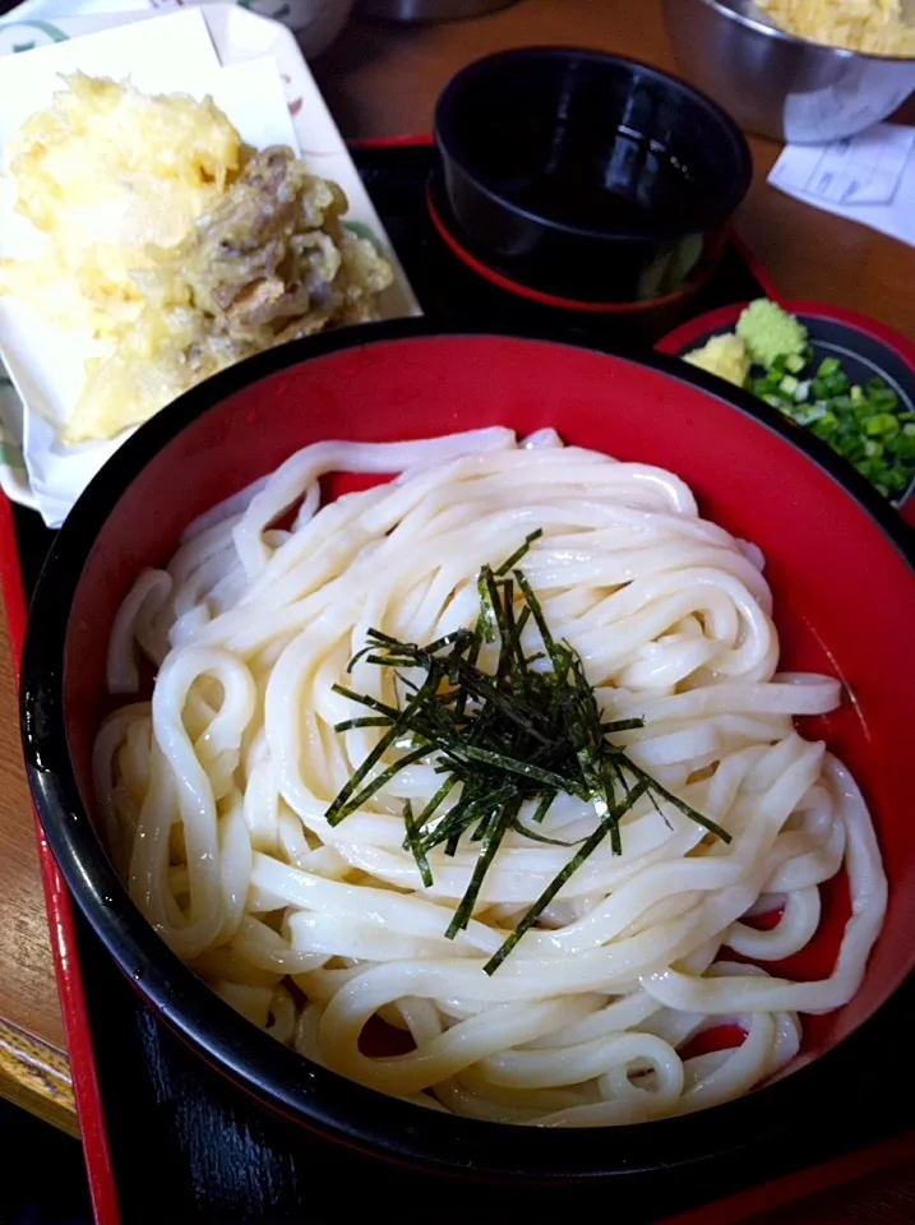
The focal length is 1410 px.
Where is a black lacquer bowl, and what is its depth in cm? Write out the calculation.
Location: (588, 172)
Opposite edges: (435, 124), (729, 218)
Span in the image = √((729 - 435)² + (218 - 124)²) = 309 px
Real span ≈ 9.2 cm
Depth = focal length × real span / span in the image = 1410 × 9.2 / 309 = 42.0 cm
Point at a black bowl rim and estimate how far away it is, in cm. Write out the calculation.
Location: (611, 60)
Opposite edges: (435, 106), (752, 180)
Span in the image = √((752 - 435)² + (180 - 106)²) = 326 px
Real span ≈ 9.3 cm
Depth = focal length × real span / span in the image = 1410 × 9.3 / 326 = 40.2 cm
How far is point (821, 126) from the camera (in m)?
0.53
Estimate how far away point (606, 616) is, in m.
0.34
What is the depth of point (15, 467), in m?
0.36
